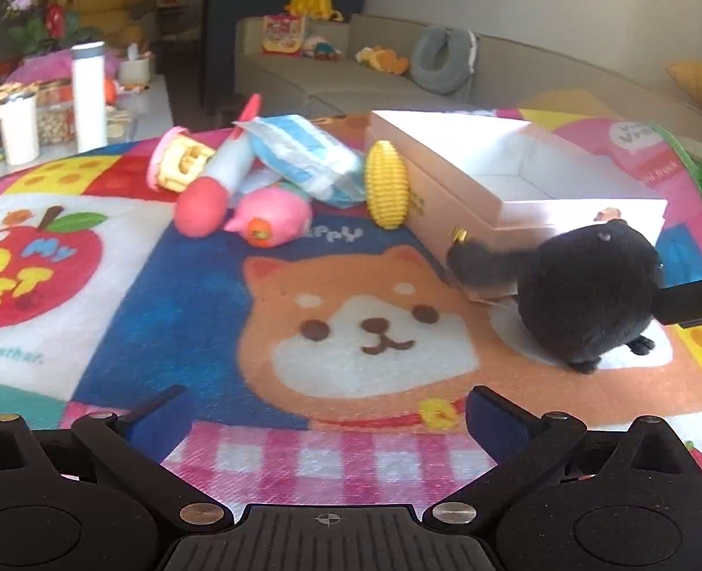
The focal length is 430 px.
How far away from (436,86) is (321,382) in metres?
1.56

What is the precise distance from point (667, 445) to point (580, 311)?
0.438ft

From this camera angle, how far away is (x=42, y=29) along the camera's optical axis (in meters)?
1.05

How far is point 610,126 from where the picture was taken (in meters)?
0.42

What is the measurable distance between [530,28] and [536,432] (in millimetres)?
1771

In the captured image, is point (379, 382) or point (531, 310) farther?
point (531, 310)

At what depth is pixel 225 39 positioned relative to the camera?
215.5 centimetres

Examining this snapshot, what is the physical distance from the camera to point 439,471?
0.16 m

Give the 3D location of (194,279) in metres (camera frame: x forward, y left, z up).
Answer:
(0.240, 0.091, 0.003)

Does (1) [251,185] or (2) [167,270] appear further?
(1) [251,185]

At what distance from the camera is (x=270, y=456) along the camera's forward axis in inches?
6.08

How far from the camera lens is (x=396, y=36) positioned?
184.3 cm

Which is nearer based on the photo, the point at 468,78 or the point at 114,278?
the point at 114,278

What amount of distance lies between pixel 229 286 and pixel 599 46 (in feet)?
4.99

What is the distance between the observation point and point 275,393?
18.2cm

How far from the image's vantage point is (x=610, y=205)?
25.5 centimetres

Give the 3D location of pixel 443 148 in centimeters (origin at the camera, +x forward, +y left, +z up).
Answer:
(40.7, -9.4, 13.7)

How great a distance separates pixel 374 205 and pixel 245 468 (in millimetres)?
213

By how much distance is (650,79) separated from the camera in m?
0.98

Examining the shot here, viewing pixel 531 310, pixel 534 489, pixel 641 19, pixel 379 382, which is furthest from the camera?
pixel 641 19

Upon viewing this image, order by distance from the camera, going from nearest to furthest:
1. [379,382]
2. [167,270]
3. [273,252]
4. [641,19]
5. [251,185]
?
[379,382] < [167,270] < [273,252] < [251,185] < [641,19]

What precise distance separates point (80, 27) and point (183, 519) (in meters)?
1.82

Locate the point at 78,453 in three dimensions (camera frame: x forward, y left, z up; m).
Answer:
(0.076, 0.061, -0.038)
